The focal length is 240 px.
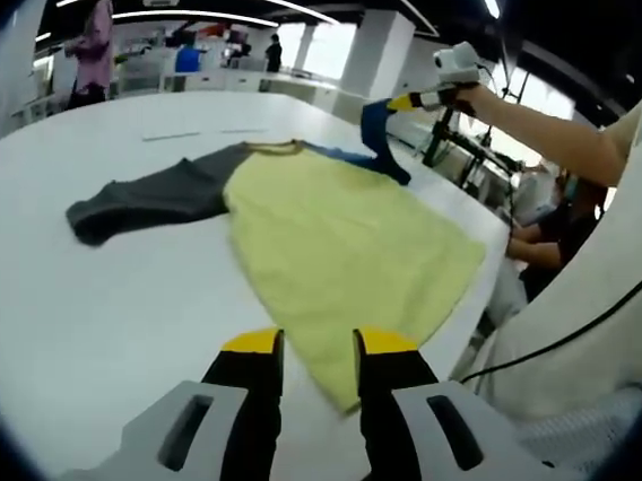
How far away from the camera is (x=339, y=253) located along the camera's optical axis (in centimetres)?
26.2

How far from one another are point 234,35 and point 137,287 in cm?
564.3

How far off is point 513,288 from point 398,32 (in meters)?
4.49

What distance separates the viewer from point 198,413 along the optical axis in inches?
2.01

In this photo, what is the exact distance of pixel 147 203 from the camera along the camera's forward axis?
219 millimetres

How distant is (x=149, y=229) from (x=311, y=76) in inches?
201.36

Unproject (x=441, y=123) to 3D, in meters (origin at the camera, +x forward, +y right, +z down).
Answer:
(0.758, 0.464, -0.442)

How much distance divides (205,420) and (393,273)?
0.24 m

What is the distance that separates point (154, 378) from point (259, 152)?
38.9cm

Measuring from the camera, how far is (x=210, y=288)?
18.6cm

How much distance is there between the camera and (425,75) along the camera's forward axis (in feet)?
11.91

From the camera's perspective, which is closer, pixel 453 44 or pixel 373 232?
pixel 373 232

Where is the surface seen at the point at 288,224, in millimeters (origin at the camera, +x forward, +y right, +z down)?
(275, -37, -19)

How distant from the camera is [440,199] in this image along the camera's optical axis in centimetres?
49.8

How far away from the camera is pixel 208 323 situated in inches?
6.37

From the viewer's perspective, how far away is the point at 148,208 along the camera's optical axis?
0.21 metres

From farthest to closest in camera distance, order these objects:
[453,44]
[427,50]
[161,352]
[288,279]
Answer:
[427,50] > [453,44] > [288,279] > [161,352]

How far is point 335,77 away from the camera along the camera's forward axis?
443.4 cm

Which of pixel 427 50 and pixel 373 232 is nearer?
pixel 373 232

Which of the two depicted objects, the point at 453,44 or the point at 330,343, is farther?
the point at 453,44

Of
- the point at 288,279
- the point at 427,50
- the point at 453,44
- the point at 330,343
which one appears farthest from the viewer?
the point at 427,50

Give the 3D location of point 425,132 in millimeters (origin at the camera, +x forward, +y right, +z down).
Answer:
(1935, 984, -999)

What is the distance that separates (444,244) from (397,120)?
4.98 meters
